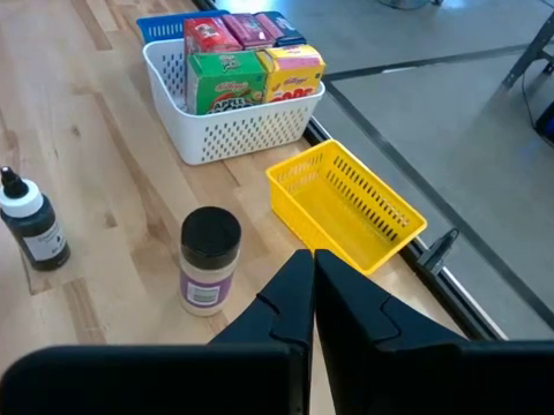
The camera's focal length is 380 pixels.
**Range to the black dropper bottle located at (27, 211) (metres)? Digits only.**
0.28

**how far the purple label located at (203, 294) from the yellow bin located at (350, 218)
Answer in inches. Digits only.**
8

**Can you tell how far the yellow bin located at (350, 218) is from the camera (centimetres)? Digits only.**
46

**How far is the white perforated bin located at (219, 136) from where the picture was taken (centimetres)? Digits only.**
43

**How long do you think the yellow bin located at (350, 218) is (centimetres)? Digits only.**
16

